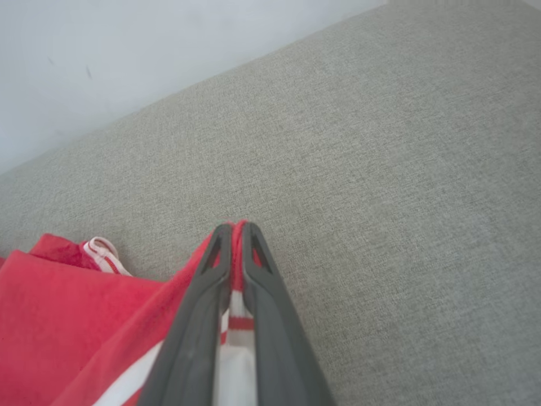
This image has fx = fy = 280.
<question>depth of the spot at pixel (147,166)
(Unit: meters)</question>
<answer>0.245 meters.</answer>
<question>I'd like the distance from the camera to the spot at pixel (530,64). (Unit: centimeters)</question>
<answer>22.6 centimeters.</answer>
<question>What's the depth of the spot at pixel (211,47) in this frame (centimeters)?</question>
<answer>42.5 centimeters.</answer>
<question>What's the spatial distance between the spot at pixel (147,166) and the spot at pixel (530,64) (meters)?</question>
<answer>0.319 meters.</answer>
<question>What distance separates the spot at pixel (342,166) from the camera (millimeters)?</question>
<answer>200 millimeters.</answer>
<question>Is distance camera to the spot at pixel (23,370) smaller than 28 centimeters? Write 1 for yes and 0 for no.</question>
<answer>1</answer>
